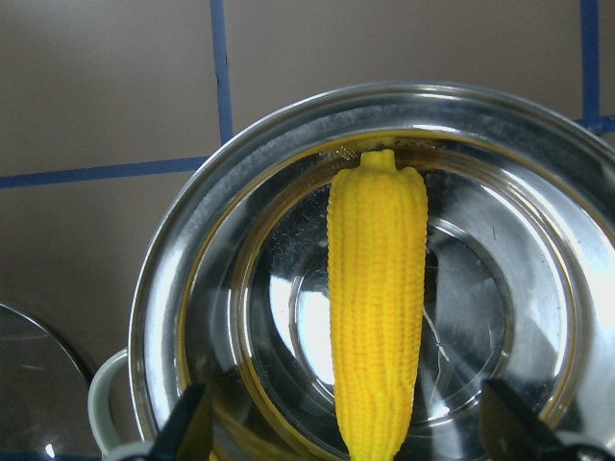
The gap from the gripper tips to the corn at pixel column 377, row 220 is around 9.2 centimeters.
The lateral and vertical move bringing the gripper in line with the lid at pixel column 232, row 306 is 5.9 centimeters to the left and 0.3 centimeters up.
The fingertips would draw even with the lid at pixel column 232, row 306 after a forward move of 10.3 centimeters.
